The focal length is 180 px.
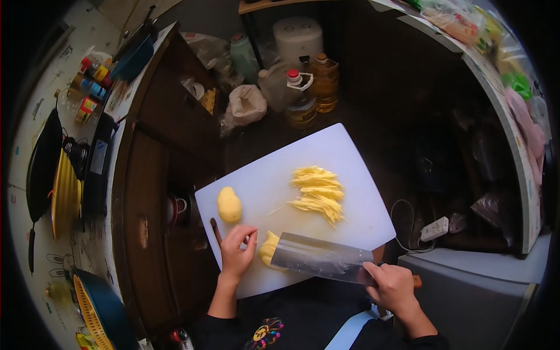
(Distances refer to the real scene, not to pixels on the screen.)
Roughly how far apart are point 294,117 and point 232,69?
52.5 centimetres

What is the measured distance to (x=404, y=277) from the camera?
0.23m

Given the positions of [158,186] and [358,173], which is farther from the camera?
[158,186]

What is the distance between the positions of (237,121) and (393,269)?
0.88m

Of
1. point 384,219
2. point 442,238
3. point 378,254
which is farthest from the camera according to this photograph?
point 442,238

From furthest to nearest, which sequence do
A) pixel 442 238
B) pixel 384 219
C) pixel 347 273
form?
pixel 442 238 → pixel 384 219 → pixel 347 273

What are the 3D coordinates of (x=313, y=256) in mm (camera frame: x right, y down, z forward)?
(60, 136, 322)

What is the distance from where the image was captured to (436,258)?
445mm

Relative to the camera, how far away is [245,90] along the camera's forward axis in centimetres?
84.5

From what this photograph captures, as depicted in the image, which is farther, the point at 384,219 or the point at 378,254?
the point at 378,254

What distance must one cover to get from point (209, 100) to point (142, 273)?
92.4cm

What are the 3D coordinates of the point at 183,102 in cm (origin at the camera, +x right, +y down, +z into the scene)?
(-39.2, -32.6, 57.8)

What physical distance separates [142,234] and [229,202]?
10.44 inches

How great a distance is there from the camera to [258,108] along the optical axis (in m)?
0.83

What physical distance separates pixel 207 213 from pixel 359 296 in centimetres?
43.0

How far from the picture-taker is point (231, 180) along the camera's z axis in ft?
1.47

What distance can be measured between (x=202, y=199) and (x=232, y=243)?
205 mm

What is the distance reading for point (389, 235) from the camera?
0.35 metres

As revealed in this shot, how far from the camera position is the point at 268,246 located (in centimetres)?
39.6

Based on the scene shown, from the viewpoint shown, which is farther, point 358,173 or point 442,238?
point 442,238

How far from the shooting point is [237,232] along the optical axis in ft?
1.08

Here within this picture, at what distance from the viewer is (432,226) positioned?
1.902 ft

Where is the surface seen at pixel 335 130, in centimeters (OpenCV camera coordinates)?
(13.1, -13.5, 42.3)
